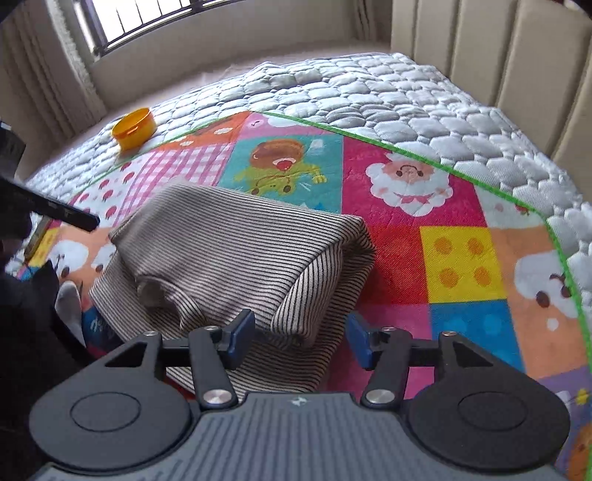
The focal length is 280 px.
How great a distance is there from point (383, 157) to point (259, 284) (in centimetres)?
27.0

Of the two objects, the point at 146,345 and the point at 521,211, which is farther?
the point at 521,211

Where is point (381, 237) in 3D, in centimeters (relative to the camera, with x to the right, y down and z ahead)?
(9.1, -1.5, 30.0)

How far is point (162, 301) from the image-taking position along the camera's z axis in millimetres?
265

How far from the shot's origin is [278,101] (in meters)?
0.55

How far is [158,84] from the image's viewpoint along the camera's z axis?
129.0 centimetres

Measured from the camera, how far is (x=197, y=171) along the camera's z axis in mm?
429

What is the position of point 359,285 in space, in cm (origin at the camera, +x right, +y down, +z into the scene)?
(5.6, 3.2, 25.6)

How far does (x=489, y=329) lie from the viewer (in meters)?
0.22

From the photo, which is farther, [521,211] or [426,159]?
[426,159]

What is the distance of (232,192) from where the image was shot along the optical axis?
12.33 inches

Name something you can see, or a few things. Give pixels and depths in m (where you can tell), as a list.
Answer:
- orange bowl (133, 127): 0.523 m
- window (147, 18)
- grey quilted mattress (370, 92): 0.528 m
- mat (425, 236): 0.292 m

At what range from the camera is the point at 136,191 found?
411 millimetres

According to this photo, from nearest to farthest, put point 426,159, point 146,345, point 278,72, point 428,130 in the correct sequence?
point 146,345
point 426,159
point 428,130
point 278,72

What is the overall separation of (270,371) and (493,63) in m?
0.71

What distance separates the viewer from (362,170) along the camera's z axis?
1.213ft

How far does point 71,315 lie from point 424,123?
0.65 meters

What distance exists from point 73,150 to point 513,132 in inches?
50.74
